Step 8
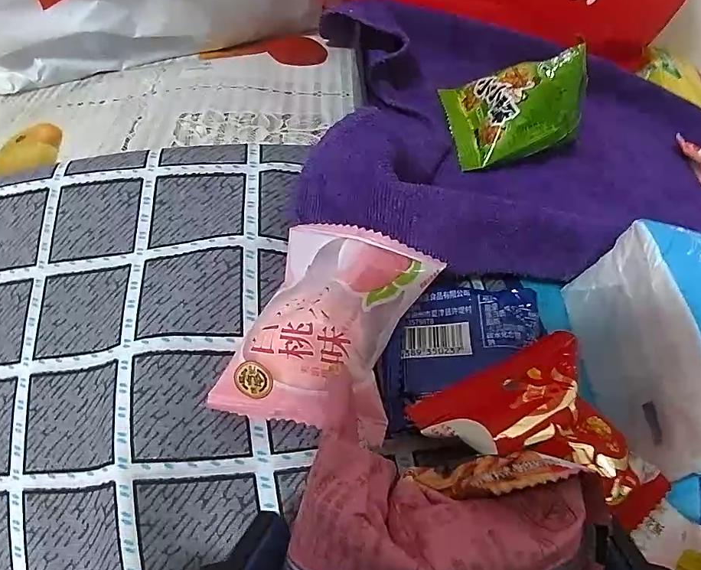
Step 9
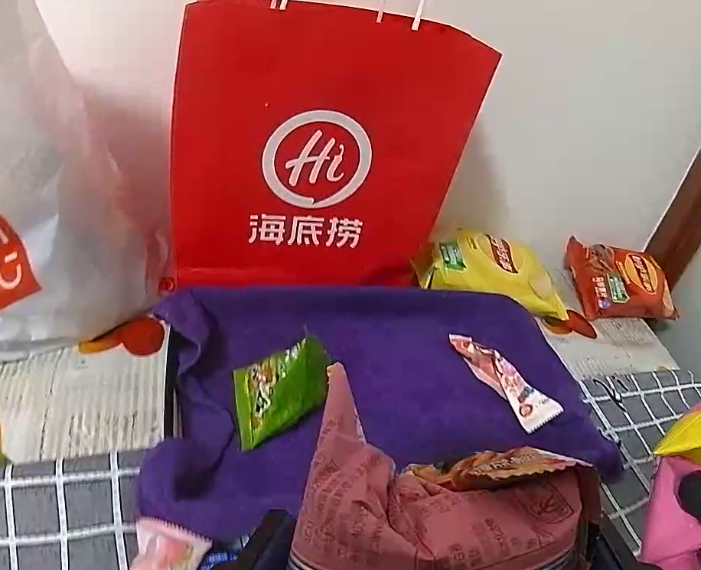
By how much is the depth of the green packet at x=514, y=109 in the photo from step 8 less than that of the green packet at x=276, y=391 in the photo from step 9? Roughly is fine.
106 mm
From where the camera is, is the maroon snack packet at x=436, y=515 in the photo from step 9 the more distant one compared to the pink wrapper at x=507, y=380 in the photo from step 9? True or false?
false
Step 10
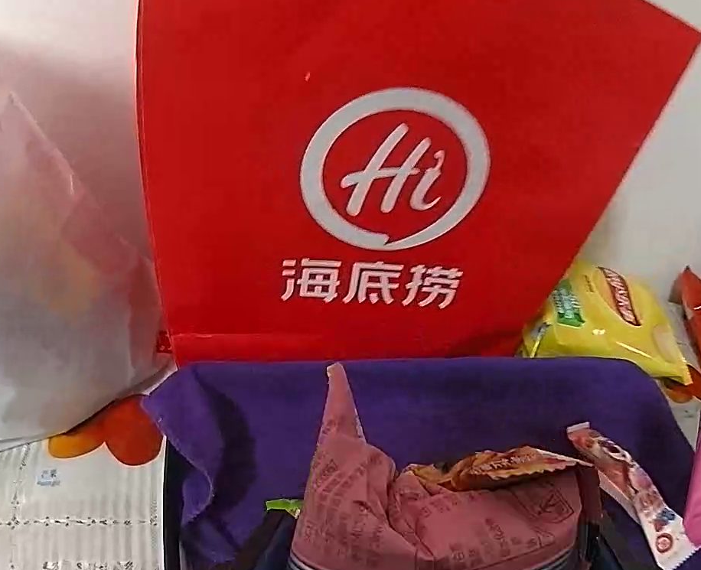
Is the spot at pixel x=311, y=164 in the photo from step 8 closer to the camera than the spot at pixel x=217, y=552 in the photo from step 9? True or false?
true
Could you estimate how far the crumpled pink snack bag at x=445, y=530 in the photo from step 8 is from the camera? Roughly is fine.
87 mm
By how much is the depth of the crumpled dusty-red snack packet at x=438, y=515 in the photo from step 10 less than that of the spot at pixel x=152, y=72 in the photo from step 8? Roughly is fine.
157 mm
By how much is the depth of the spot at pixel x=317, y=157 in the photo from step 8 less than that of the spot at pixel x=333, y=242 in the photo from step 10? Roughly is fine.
62 mm
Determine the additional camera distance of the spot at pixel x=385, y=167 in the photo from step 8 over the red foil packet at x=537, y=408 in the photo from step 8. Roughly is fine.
38 mm
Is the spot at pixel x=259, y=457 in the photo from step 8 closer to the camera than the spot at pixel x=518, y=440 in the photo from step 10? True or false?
true
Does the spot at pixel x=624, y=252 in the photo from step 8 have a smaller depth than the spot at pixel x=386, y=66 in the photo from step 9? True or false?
true
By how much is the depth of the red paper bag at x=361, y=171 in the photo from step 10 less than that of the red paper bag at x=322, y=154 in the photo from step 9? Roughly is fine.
150 mm
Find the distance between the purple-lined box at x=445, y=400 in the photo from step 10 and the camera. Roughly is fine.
286 mm
